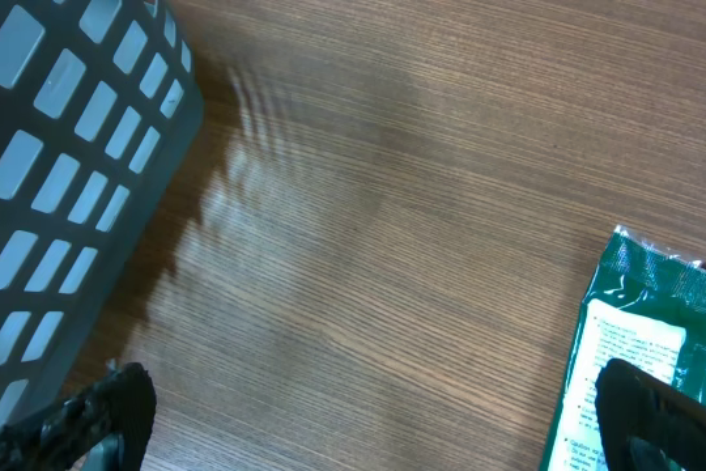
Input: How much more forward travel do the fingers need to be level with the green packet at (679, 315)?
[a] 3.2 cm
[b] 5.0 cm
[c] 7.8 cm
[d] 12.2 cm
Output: d
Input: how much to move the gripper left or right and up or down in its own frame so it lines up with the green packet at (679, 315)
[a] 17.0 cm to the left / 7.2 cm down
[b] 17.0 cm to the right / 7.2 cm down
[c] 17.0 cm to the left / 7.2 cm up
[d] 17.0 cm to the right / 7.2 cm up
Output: b
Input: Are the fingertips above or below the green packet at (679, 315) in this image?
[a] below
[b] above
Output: a
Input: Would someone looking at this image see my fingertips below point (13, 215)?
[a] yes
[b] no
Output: a
